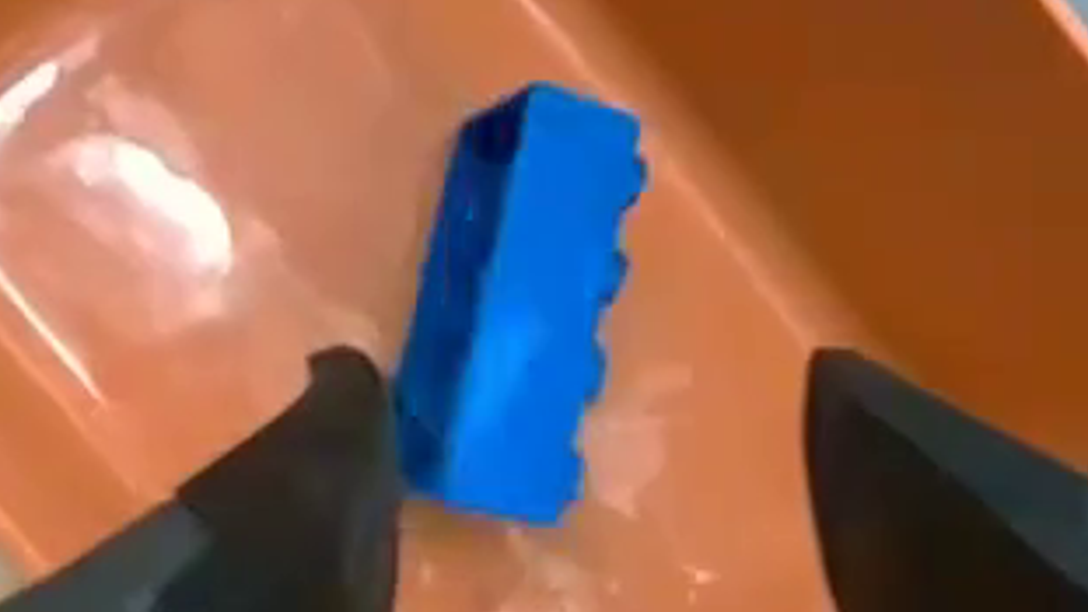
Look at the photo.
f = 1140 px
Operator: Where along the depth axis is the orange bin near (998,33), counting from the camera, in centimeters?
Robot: 16.1 centimeters, roughly.
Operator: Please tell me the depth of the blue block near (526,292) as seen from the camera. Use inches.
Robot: About 6.8 inches from the camera.
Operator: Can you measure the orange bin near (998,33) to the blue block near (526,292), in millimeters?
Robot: About 78 millimeters.
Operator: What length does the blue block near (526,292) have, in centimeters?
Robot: Roughly 6.5 centimeters.
